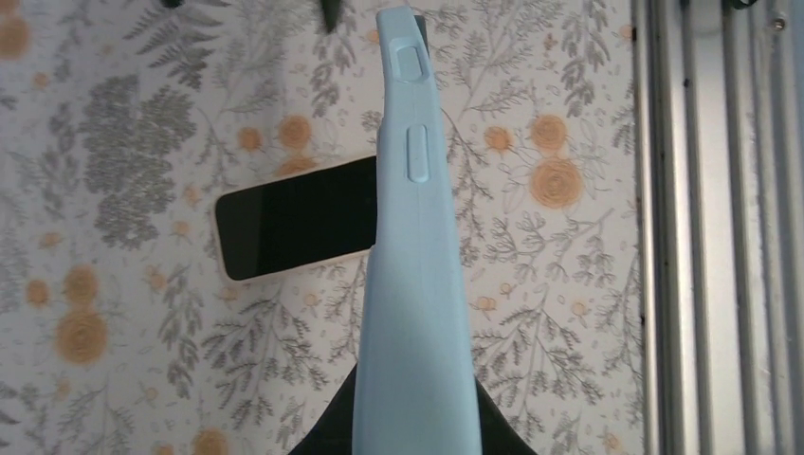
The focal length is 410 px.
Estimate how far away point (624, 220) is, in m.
0.308
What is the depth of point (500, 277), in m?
0.311
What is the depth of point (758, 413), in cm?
28.3
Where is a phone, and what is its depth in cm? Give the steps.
Pixel: (297, 222)
Endpoints: (290, 177), (312, 264)
Apparent size = √((312 - 290)² + (264 - 177)²) = 90 px
Actual size ≈ 7.0 cm
Distance from the camera = focal length · actual size / apparent size = 410 · 7.0 / 90 = 31.9 cm
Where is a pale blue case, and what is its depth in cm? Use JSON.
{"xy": [417, 419], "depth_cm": 5.5}
